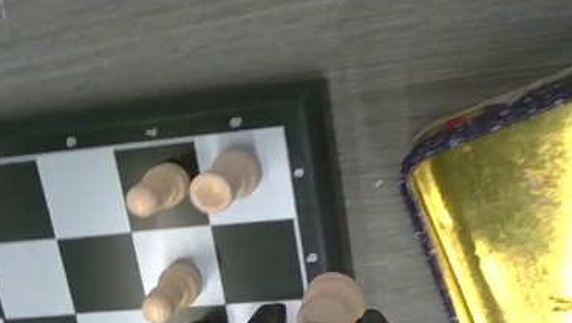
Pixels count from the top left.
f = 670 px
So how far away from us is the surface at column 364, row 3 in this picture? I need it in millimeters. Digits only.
235
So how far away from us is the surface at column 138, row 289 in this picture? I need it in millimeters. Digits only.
259
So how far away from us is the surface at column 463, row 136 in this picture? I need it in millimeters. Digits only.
184
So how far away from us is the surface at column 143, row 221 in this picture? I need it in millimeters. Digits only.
252
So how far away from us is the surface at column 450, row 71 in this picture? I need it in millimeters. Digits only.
233
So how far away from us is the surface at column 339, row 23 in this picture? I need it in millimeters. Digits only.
238
